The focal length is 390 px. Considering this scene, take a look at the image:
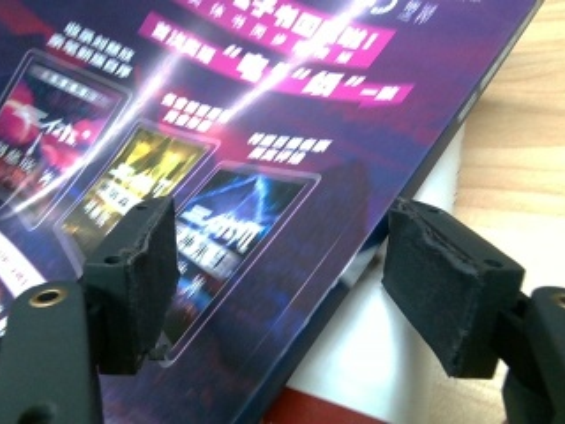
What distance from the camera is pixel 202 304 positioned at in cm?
10.6

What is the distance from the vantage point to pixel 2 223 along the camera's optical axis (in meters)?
0.15

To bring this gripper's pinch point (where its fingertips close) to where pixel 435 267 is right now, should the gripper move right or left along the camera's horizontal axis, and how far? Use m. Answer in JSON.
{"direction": "right", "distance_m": 0.030}

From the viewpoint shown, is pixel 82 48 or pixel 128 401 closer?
pixel 128 401

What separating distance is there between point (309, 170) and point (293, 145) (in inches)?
0.60

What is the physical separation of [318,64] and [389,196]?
0.238 feet

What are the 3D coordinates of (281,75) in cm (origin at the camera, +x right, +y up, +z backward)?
(-0.1, 5.3, -14.9)

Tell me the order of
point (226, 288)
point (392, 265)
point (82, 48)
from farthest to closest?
point (82, 48) → point (226, 288) → point (392, 265)

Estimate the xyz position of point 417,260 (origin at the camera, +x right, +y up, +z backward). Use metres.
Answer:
(0.028, -0.010, -0.082)

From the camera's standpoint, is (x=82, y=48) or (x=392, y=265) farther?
(x=82, y=48)

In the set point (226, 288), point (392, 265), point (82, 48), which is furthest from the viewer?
point (82, 48)

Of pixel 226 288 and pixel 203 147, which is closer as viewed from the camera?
pixel 226 288

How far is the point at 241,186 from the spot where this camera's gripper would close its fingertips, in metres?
0.03

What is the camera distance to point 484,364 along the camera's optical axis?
7.3cm

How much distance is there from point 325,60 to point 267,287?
9.1 cm

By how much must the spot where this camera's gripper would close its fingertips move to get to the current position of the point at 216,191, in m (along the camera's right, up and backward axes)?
(-0.022, 0.014, -0.021)

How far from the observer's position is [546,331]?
6.0 centimetres

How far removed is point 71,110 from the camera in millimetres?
163

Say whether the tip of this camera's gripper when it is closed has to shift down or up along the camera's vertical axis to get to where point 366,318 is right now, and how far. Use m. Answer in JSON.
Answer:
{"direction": "down", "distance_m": 0.022}

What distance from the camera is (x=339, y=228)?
3.82 inches

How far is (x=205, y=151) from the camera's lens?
0.14m

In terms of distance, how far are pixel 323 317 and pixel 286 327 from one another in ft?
0.03

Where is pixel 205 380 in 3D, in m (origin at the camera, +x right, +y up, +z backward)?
(-0.021, -0.045, -0.101)

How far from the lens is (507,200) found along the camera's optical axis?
0.16 meters

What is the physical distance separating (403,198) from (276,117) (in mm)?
65

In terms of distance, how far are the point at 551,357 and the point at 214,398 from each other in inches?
2.91

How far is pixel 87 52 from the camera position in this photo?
0.548 ft
